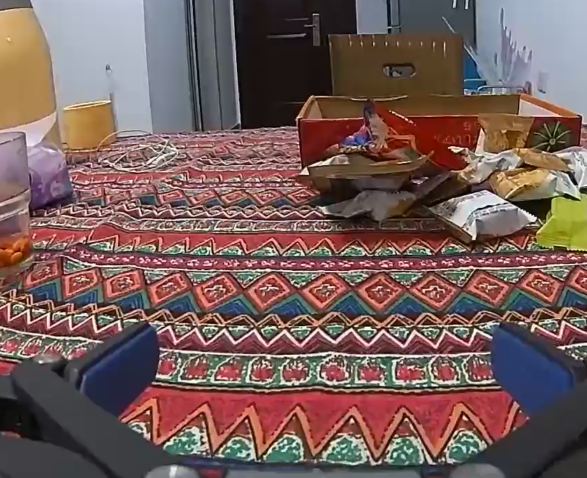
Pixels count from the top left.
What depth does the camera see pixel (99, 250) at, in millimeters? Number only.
415
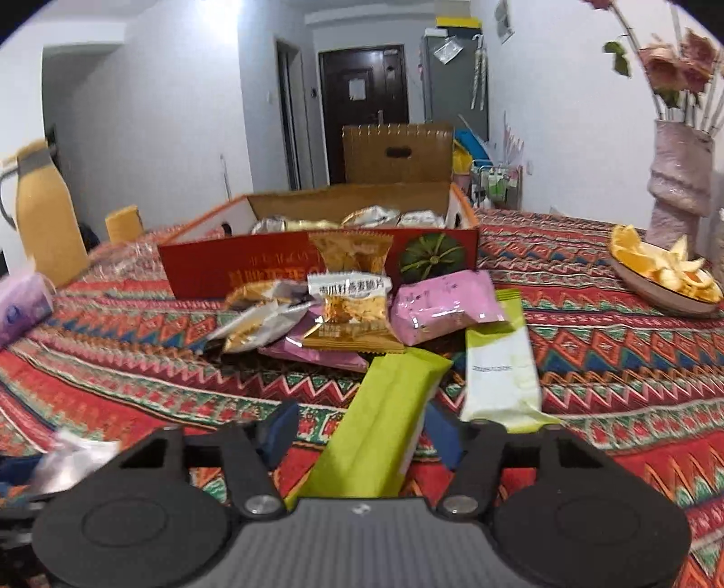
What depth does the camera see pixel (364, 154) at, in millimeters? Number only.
1078
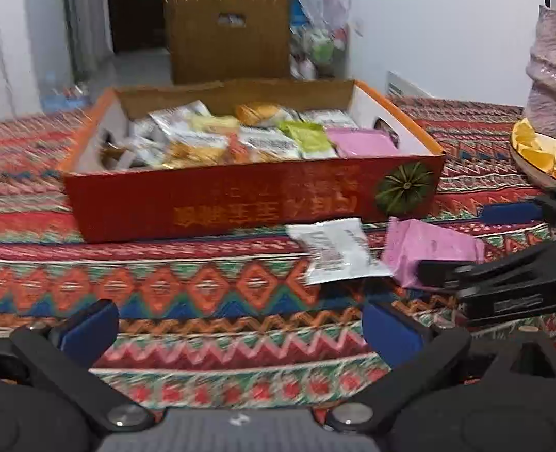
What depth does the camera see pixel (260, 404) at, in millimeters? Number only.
205
